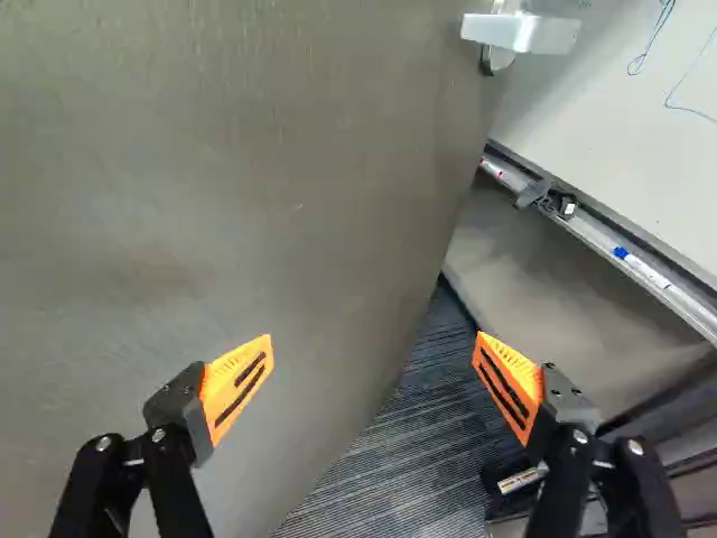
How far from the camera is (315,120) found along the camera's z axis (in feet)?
0.578

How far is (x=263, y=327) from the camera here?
9.90 inches

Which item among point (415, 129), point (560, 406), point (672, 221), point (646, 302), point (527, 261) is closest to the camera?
point (560, 406)

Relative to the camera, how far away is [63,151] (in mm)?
103

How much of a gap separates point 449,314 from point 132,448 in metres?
1.317

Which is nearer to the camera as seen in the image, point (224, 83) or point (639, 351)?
point (224, 83)

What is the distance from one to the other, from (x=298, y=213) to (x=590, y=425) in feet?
0.699

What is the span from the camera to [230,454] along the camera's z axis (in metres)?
0.327

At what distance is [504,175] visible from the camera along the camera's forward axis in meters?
0.835

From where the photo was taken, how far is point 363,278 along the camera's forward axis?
34.7 cm

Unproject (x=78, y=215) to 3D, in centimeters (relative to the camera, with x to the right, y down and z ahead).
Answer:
(-12.9, -2.8, 11.7)

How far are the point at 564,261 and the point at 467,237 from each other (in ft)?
1.637

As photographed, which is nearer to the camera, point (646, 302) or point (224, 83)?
point (224, 83)

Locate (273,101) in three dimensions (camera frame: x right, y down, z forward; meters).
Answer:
(-0.054, -0.101, 0.152)

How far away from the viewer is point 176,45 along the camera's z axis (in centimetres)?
11.2

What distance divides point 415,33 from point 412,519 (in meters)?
1.060

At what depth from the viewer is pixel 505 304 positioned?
112.4 centimetres

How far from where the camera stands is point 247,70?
13.4 centimetres

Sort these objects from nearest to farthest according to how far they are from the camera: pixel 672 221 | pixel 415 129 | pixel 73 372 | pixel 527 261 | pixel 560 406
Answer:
pixel 560 406
pixel 73 372
pixel 415 129
pixel 672 221
pixel 527 261

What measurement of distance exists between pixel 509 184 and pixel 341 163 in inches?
30.27

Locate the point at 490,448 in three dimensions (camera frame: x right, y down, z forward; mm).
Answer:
(426, 591, 920)

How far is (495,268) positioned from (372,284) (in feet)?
3.159

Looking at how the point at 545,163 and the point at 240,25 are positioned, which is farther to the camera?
the point at 545,163
